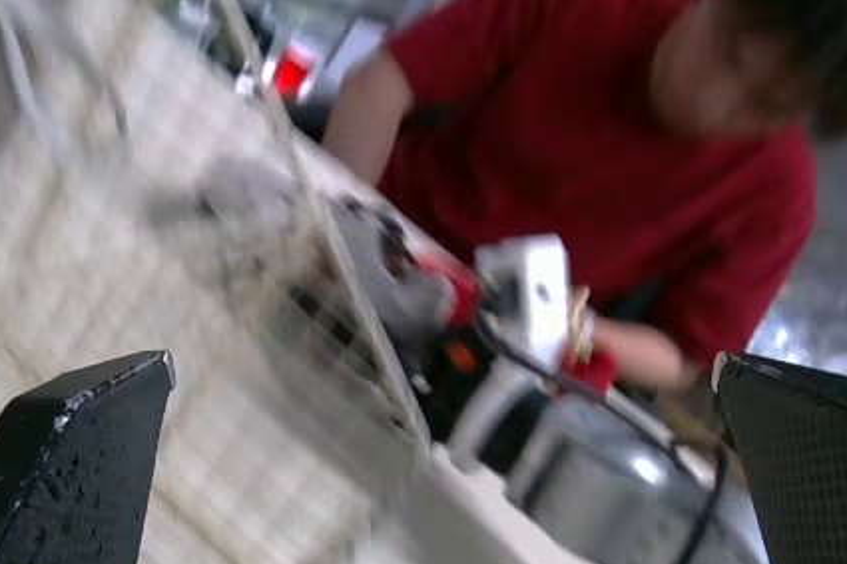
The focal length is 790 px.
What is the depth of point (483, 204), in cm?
93.7
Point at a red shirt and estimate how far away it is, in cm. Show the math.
Pixel: (551, 146)
Endpoints: (406, 28), (802, 246)
Size in pixels = √((802 − 406)² + (246 − 28)²) = 452 px
True size ≈ 50.9 cm
Depth = focal length × true size / size in pixels = 790 × 50.9 / 452 = 89.0 cm
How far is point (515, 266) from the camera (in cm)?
36.0
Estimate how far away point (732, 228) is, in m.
0.879
